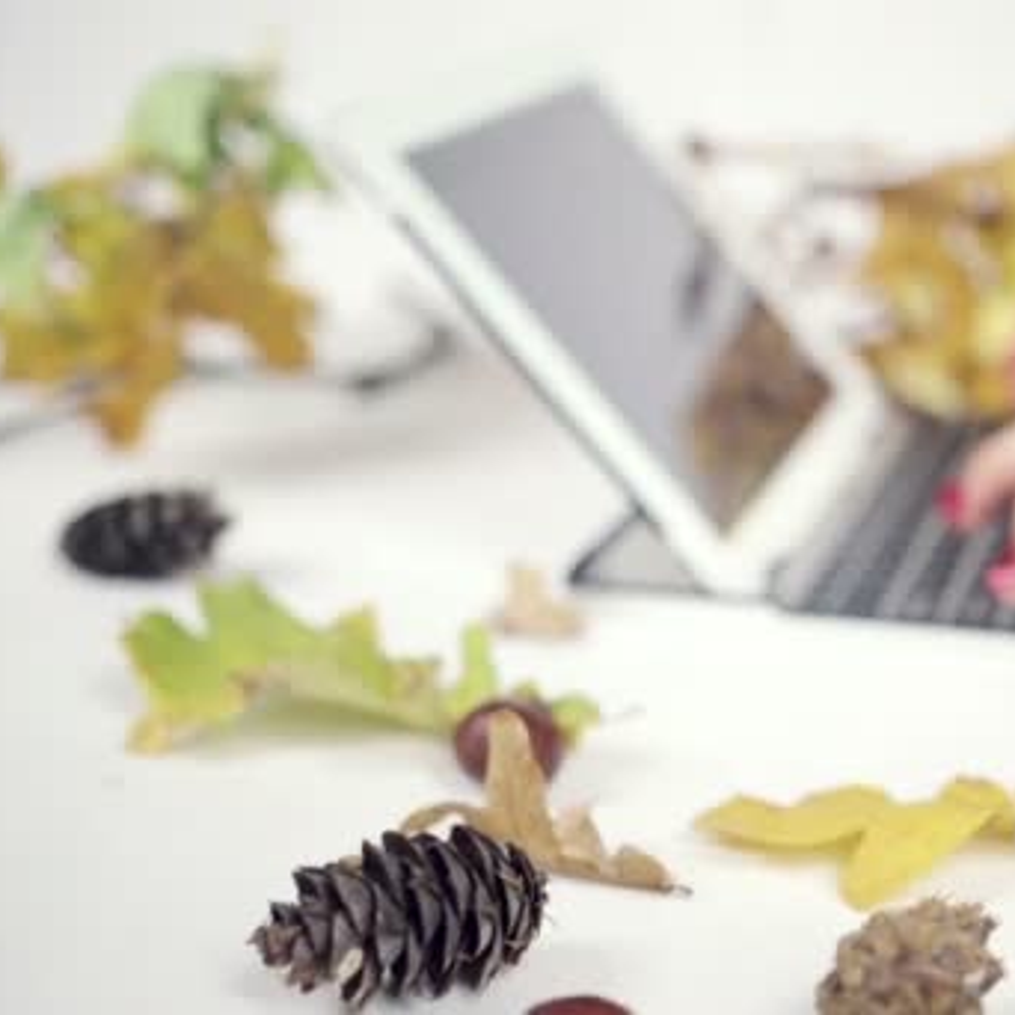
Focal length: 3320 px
Can you estimate how wide the pine cone @ (143, 535) actually is? Use cm. My estimate is 2.5 cm.
Longest visible extent of the pine cone @ (143, 535)? Use cm. Looks like 5.0 cm.
